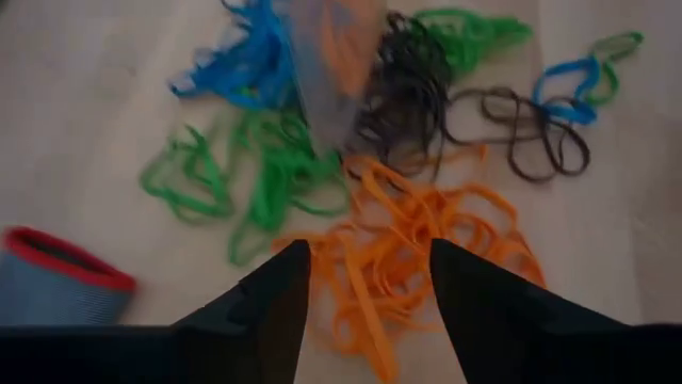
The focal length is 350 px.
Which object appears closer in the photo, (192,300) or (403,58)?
(192,300)

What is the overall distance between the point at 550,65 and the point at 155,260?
0.984ft

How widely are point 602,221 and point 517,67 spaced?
12.1 centimetres

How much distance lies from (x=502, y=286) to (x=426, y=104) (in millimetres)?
181

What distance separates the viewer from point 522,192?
212mm

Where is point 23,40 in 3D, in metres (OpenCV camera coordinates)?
(-0.271, -0.132, 0.291)

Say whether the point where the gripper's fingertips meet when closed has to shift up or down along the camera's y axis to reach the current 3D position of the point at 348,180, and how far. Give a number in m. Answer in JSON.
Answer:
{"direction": "up", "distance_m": 0.028}

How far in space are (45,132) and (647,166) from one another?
41.4cm

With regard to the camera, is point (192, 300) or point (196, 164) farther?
point (196, 164)

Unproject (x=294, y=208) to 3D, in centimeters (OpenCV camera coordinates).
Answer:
(-3.0, 0.8, 21.6)

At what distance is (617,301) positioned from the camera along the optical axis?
7.29 inches

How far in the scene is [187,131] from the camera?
0.801 ft

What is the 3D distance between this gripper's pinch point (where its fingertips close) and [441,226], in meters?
0.10

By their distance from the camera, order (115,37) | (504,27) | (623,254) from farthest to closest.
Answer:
(115,37), (504,27), (623,254)

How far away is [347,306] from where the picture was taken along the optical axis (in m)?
0.18

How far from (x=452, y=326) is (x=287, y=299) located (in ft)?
0.15

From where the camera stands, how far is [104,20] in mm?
295

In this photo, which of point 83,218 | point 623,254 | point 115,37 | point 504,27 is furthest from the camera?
point 115,37

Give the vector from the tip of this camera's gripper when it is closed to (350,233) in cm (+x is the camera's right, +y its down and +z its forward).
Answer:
(-0.6, 0.3, 9.6)

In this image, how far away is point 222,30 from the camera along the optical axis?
282mm

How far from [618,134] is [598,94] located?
33mm

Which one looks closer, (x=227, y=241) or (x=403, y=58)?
(x=227, y=241)

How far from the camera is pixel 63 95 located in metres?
0.26

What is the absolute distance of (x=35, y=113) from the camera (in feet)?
0.85

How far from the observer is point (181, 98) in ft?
0.84

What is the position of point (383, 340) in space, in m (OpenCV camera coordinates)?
(0.020, 0.071, 0.170)

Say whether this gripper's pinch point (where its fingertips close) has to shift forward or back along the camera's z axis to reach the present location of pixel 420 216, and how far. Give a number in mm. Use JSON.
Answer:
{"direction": "forward", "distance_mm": 87}
